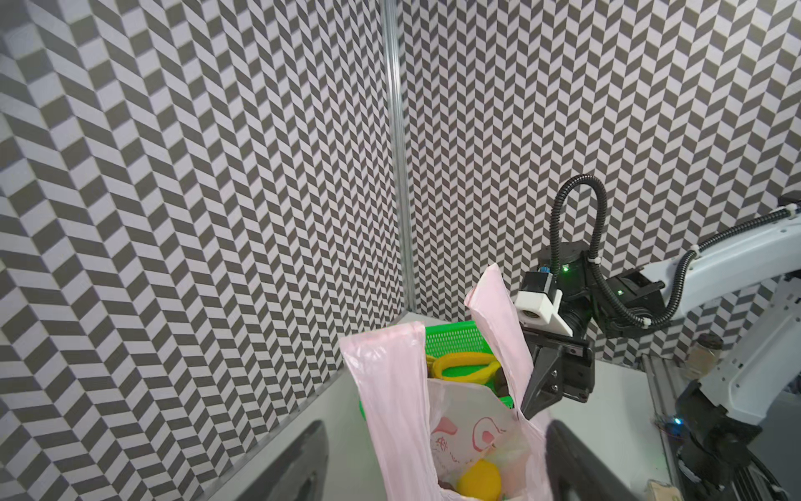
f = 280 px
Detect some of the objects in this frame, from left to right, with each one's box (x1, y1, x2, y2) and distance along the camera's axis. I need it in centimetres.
green plastic basket: [425, 321, 514, 409], 72.4 cm
yellow banana: [432, 352, 501, 385], 65.4 cm

